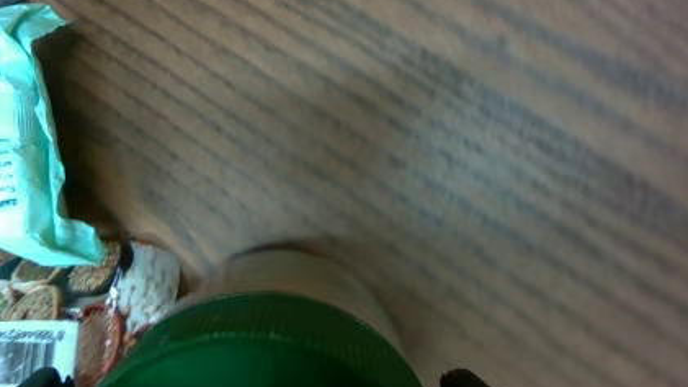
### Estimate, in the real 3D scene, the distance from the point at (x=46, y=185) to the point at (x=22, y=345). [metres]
0.048 metres

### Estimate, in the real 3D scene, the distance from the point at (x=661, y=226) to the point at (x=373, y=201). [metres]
0.080 metres

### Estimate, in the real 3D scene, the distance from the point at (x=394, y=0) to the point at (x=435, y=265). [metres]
0.078 metres

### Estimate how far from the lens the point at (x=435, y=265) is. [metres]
0.161 metres

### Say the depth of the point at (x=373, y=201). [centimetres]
16.0 centimetres

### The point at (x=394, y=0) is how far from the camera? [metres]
0.158 metres

